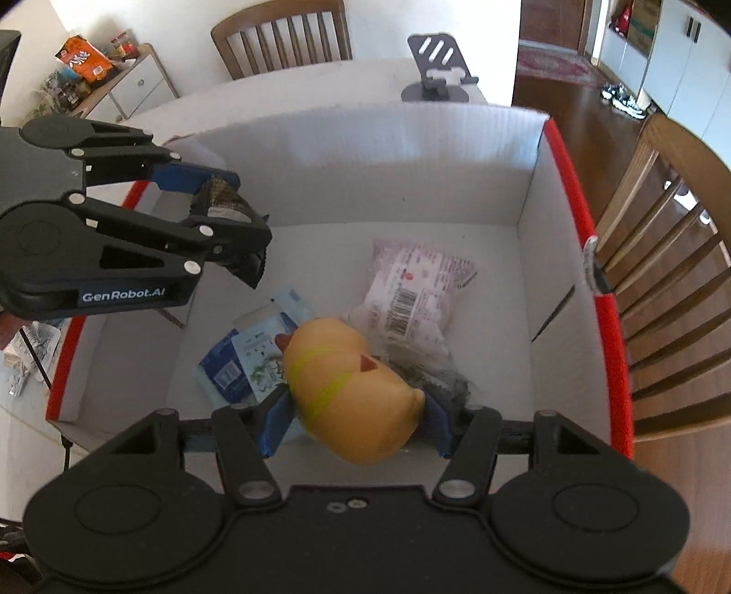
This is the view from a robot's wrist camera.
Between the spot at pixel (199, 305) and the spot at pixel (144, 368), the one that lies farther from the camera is the spot at pixel (199, 305).
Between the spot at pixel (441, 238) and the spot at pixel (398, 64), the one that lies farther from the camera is the spot at pixel (398, 64).
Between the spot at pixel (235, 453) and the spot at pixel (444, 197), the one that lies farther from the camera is the spot at pixel (444, 197).
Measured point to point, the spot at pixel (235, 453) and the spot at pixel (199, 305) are 22.9 cm apart.
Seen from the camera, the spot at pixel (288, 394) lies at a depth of 12.7 cm.
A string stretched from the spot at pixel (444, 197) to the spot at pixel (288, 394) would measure 18.4 cm.
